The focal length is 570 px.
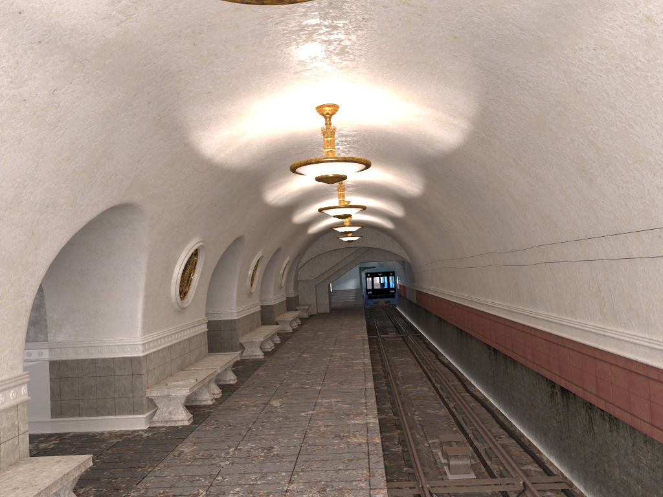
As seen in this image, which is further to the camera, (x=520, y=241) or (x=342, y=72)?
(x=520, y=241)

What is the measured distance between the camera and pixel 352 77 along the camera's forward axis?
238 inches

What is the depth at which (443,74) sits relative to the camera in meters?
5.44

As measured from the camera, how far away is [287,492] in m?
5.18

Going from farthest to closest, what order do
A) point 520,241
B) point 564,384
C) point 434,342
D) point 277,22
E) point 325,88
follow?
1. point 434,342
2. point 520,241
3. point 564,384
4. point 325,88
5. point 277,22

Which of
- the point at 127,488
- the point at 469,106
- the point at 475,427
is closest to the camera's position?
the point at 127,488

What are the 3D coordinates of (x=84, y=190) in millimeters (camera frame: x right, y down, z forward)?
(-2270, -533, 5278)

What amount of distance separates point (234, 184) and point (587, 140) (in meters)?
5.67

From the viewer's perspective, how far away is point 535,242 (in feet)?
25.3

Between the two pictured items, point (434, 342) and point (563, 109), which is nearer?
point (563, 109)

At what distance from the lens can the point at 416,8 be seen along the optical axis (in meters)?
4.31

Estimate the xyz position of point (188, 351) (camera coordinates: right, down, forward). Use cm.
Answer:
(-245, 176, 985)

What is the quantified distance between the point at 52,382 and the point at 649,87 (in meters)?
7.69

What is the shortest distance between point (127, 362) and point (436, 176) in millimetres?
5681

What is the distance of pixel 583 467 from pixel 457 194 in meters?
4.67

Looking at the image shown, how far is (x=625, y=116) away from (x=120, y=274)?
6229mm

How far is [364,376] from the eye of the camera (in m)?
10.7

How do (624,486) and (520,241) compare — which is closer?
(624,486)

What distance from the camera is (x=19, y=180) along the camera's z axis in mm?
4328

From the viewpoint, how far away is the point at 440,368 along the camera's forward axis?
55.3 ft

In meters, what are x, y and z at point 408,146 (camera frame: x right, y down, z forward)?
(1.16, -1.54, 8.69)

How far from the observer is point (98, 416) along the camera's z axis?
7754mm

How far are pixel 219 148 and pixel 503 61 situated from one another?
381 cm
